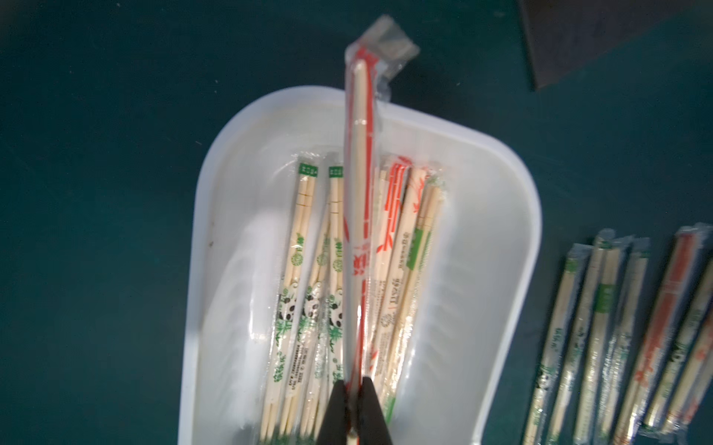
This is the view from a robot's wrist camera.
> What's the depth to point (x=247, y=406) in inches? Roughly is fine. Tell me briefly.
7 inches from the camera.
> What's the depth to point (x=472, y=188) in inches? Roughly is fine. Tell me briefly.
6 inches from the camera.
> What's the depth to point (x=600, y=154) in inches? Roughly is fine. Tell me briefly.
8 inches from the camera.
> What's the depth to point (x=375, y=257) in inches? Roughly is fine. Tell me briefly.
7 inches from the camera.
